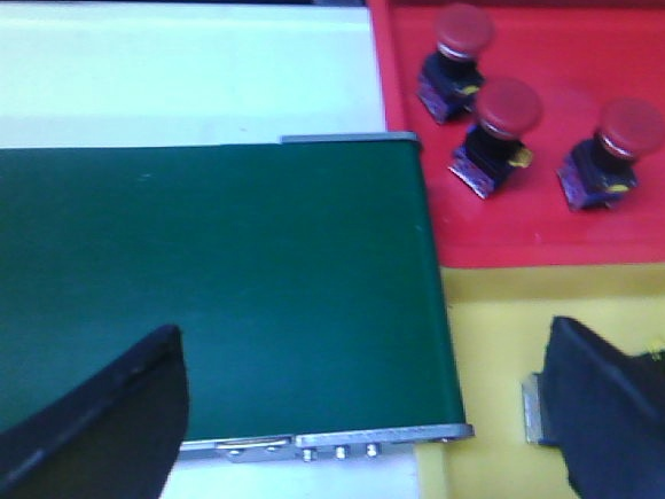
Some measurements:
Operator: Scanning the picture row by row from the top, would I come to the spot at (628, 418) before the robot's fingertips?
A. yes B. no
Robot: B
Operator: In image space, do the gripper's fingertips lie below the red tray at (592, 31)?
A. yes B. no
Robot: A
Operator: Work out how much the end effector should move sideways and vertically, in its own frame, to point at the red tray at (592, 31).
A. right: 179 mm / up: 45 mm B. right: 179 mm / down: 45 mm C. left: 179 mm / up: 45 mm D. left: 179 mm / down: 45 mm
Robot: A
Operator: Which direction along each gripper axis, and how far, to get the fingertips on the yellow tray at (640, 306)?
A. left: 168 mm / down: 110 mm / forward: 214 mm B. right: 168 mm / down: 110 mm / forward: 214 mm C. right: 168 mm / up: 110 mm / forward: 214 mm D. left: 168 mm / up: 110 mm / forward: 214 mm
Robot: B
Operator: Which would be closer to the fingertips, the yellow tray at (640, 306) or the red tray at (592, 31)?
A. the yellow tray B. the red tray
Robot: A
